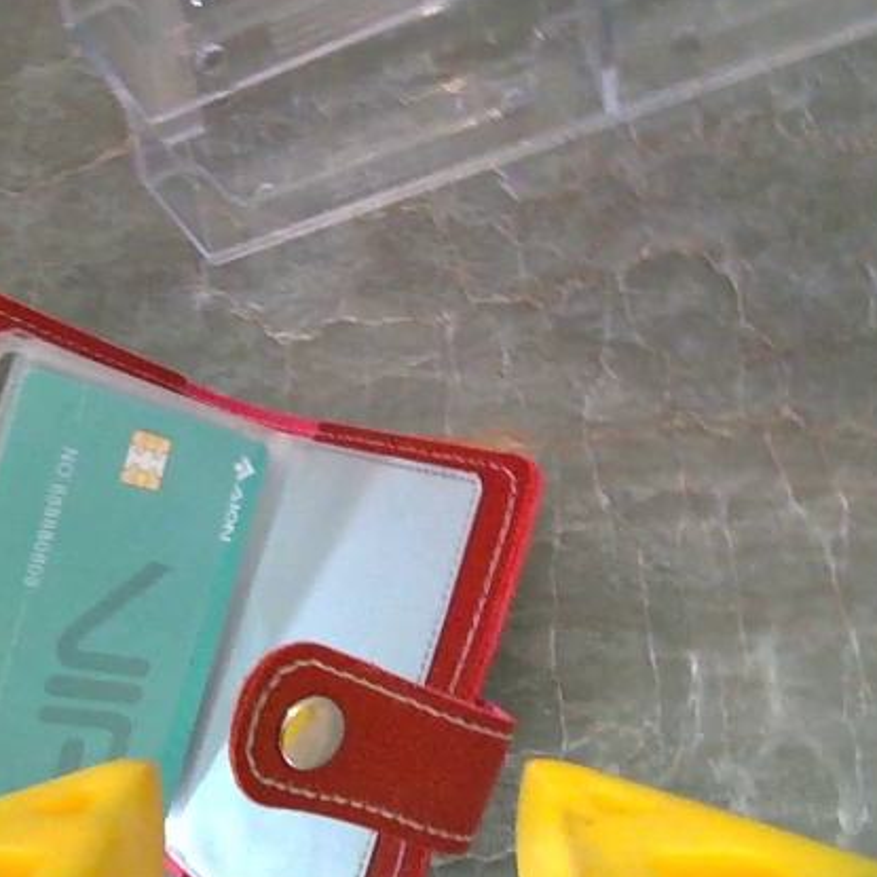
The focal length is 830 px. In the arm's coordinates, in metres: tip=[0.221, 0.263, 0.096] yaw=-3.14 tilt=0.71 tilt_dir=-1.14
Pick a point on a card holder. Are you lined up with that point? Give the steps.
Card holder: pixel (362, 618)
Where the gripper would land if lowered vertically: (400, 770)
Offset right in the picture ≈ -0.018 m
Offset up in the picture ≈ 0.022 m
Picture right, in the arm's axes = (cos(yaw), sin(yaw)) = (cos(-3.14), sin(-3.14)) = (-1.000, -0.002)
Picture up, in the arm's axes = (-sin(yaw), cos(yaw)) = (0.002, -1.000)
Move = offset right * picture right + offset up * picture up = -0.018 * (-1.000, -0.002) + 0.022 * (0.002, -1.000) = (0.018, -0.022) m
New position = tip + move = (0.221, 0.263) + (0.018, -0.022) = (0.239, 0.241) m
Length of the move = sqrt(0.018^2 + (-0.022)^2) = 0.028 m
Lined up (within 0.02 m)? 0.028 >= 0.02, so no
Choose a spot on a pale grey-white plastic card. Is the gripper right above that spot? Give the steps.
Pale grey-white plastic card: pixel (353, 571)
Where the gripper would land if lowered vertically: (400, 770)
Offset right in the picture ≈ -0.020 m
Offset up in the picture ≈ 0.031 m
Picture right, in the arm's axes = (cos(yaw), sin(yaw)) = (cos(-3.14), sin(-3.14)) = (-1.000, -0.002)
Picture up, in the arm's axes = (-sin(yaw), cos(yaw)) = (0.002, -1.000)
Move = offset right * picture right + offset up * picture up = -0.020 * (-1.000, -0.002) + 0.031 * (0.002, -1.000) = (0.020, -0.031) m
New position = tip + move = (0.221, 0.263) + (0.020, -0.031) = (0.241, 0.232) m
Length of the move = sqrt(0.020^2 + (-0.031)^2) = 0.037 m
Lined up (within 0.02 m)? 0.037 >= 0.02, so no
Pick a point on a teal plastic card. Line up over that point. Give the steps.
Teal plastic card: pixel (81, 624)
Where the gripper would land if lowered vertically: (400, 770)
Offset right in the picture ≈ -0.071 m
Offset up in the picture ≈ 0.021 m
Picture right, in the arm's axes = (cos(yaw), sin(yaw)) = (cos(-3.14), sin(-3.14)) = (-1.000, -0.002)
Picture up, in the arm's axes = (-sin(yaw), cos(yaw)) = (0.002, -1.000)
Move = offset right * picture right + offset up * picture up = -0.071 * (-1.000, -0.002) + 0.021 * (0.002, -1.000) = (0.071, -0.021) m
New position = tip + move = (0.221, 0.263) + (0.071, -0.021) = (0.292, 0.242) m
Length of the move = sqrt(0.071^2 + (-0.021)^2) = 0.074 m
Lined up to begin with (within 0.02 m)? 0.074 >= 0.02, so no
